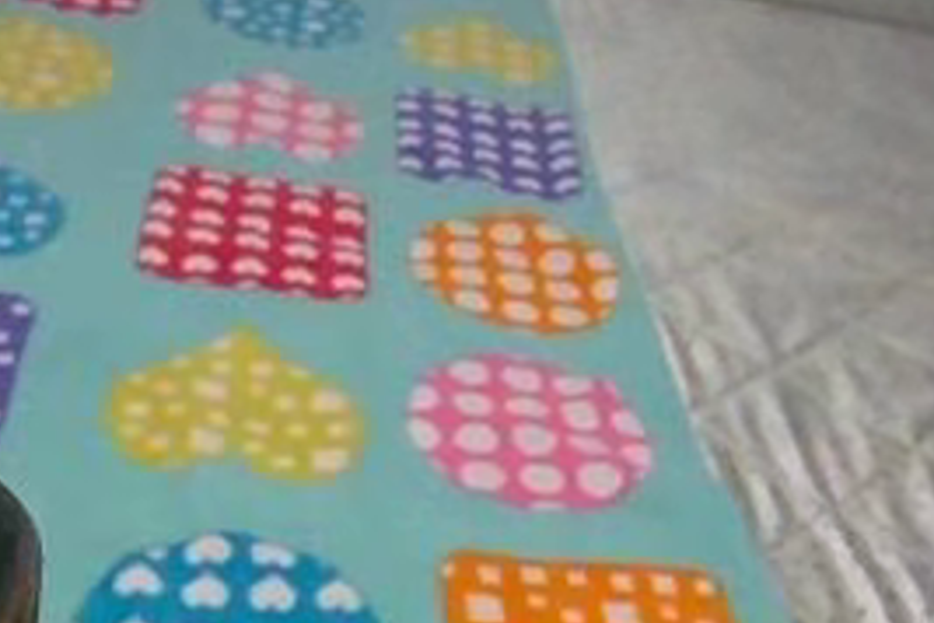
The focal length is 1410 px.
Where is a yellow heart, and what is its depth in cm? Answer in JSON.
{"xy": [232, 400], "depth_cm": 69.6}
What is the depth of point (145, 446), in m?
0.655
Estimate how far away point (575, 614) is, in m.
0.620
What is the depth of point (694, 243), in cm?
92.1
